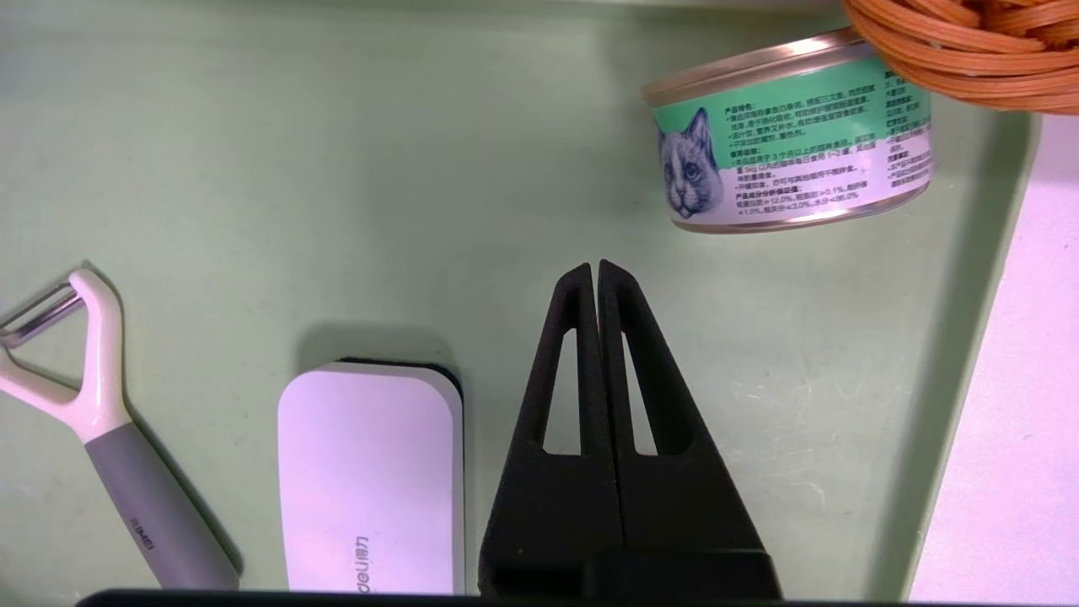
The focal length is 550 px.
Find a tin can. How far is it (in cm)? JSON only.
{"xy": [791, 136], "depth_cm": 11.0}
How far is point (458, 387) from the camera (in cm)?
19.9
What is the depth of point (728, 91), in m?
0.11
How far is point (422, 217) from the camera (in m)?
0.19
